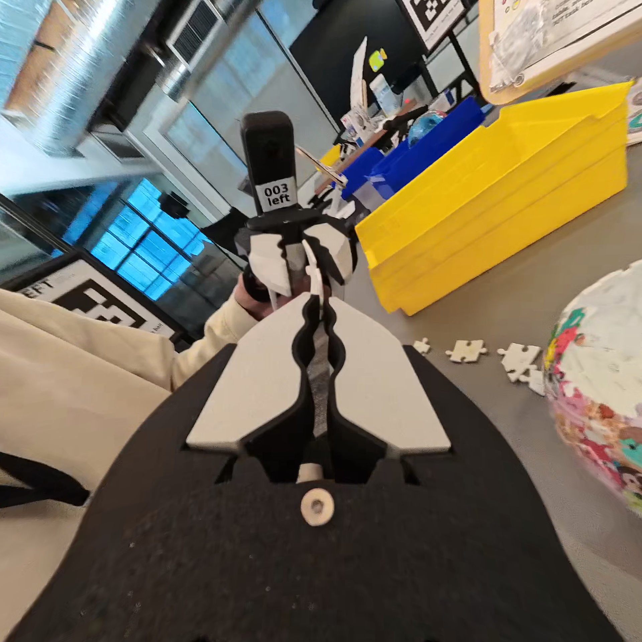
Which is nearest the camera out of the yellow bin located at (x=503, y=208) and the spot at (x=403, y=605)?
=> the spot at (x=403, y=605)
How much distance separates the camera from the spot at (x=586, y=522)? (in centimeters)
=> 15.4 cm
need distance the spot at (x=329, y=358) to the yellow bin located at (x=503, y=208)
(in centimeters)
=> 30.5 cm
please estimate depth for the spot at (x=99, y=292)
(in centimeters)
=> 63.1 cm
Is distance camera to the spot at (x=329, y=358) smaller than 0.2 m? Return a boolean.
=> true
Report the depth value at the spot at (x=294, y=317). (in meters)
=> 0.107 m
